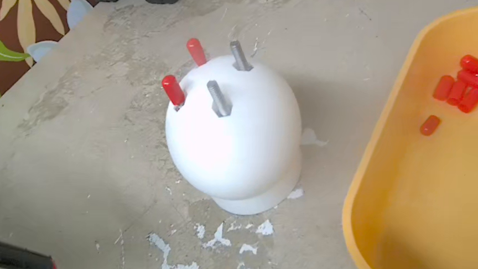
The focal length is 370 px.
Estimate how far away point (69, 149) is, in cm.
49.8
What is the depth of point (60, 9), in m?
0.76
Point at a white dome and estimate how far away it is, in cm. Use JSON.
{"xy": [233, 138], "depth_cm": 27.3}
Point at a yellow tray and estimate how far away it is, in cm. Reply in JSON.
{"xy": [362, 202], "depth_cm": 25.7}
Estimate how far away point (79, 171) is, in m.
0.46
